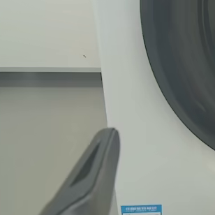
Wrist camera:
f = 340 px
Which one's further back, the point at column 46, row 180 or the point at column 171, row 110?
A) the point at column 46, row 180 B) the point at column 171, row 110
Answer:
A) the point at column 46, row 180
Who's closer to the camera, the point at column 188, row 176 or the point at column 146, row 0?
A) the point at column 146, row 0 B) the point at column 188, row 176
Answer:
A) the point at column 146, row 0
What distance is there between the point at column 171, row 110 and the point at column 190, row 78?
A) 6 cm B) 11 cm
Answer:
A) 6 cm
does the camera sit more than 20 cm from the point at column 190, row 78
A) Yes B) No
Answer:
A) Yes
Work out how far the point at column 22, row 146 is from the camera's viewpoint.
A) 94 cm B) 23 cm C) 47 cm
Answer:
A) 94 cm
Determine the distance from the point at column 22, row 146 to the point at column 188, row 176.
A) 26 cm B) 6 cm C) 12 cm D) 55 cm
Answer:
D) 55 cm
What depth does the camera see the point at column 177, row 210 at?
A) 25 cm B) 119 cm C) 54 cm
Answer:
C) 54 cm
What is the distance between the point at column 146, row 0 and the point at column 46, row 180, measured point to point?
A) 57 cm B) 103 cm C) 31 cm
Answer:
A) 57 cm
